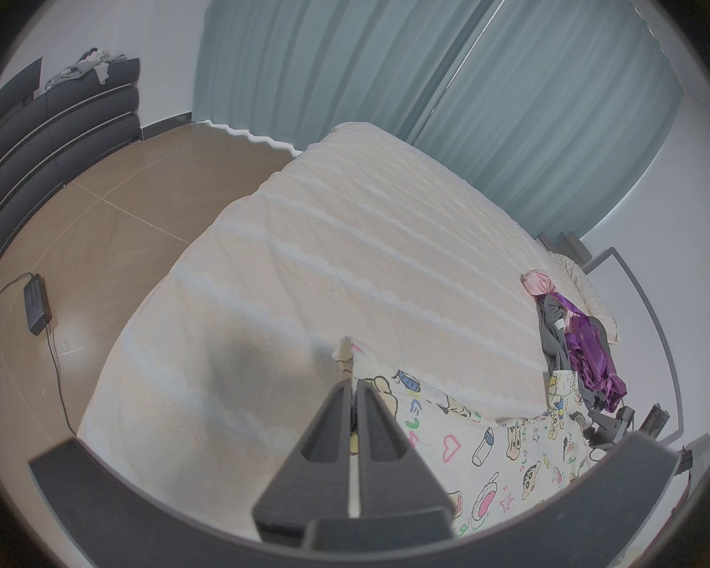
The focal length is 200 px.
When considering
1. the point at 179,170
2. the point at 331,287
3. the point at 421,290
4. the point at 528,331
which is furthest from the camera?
the point at 179,170

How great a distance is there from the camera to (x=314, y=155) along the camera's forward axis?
367 millimetres

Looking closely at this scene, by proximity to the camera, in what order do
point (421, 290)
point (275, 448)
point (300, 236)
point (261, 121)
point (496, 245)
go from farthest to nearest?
1. point (261, 121)
2. point (496, 245)
3. point (421, 290)
4. point (300, 236)
5. point (275, 448)

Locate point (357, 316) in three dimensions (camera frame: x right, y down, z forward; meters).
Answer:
(0.002, 0.030, 0.187)

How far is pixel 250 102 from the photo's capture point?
0.972m

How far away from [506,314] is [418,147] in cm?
117.3

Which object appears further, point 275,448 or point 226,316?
point 226,316

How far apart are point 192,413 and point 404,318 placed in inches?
7.77

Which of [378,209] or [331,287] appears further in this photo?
[378,209]

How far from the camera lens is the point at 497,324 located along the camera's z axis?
0.278 metres

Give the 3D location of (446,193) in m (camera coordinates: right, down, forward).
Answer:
(0.282, -0.275, 0.554)

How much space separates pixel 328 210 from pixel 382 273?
0.114 m

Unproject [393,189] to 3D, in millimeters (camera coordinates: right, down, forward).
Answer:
(82, -198, 396)

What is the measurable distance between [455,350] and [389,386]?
0.144 m

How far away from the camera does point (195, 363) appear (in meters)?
0.111

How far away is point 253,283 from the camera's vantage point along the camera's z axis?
0.533 ft

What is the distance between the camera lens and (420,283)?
0.251m

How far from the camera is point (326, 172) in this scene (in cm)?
32.7

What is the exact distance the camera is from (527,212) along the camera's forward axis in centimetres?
121.1

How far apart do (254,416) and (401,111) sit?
141.2 cm

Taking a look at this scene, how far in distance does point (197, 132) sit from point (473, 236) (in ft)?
5.906

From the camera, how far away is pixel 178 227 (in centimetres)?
58.4

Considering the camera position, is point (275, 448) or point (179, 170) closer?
point (275, 448)
